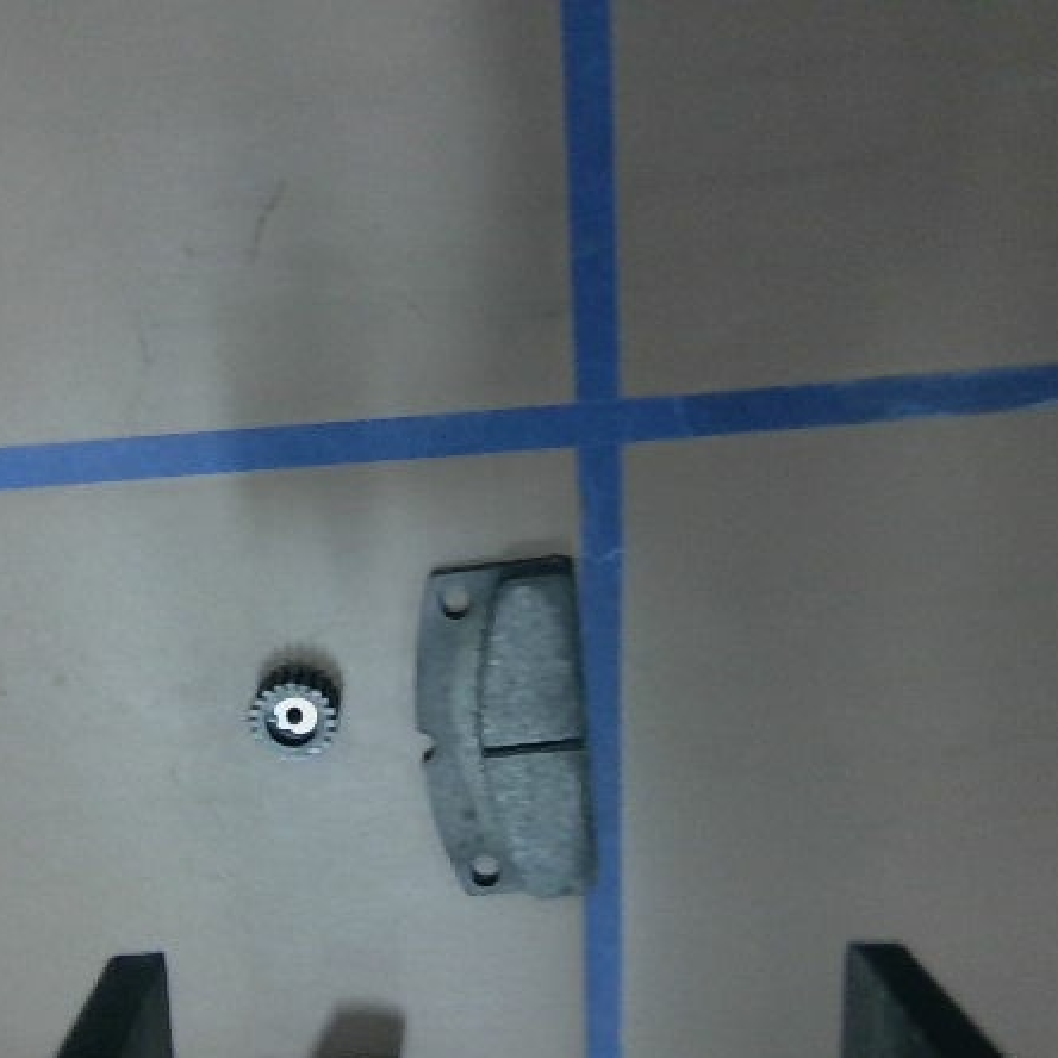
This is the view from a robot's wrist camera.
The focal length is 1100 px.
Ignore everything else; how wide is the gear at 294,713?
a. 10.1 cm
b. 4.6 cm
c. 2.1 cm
c.
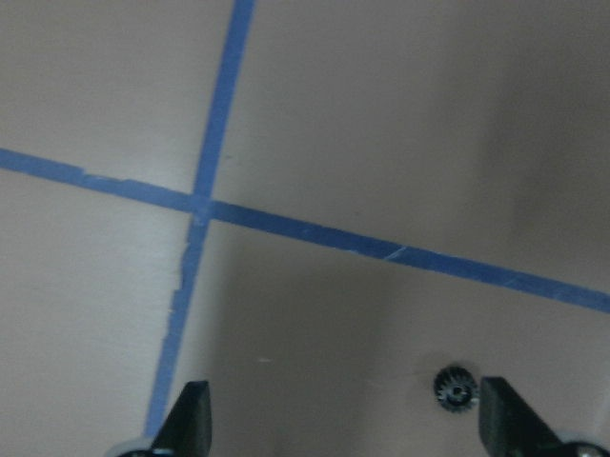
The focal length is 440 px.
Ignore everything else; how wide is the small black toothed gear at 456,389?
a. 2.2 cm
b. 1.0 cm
a.
